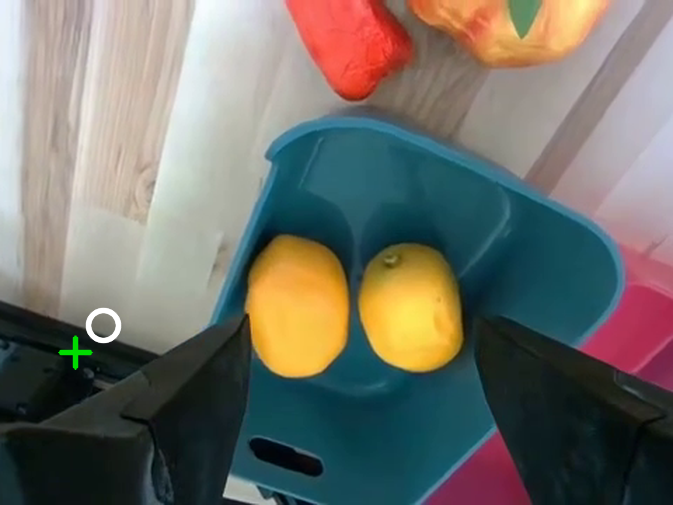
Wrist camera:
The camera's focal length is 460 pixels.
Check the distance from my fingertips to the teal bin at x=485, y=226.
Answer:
About 16.3 centimetres.
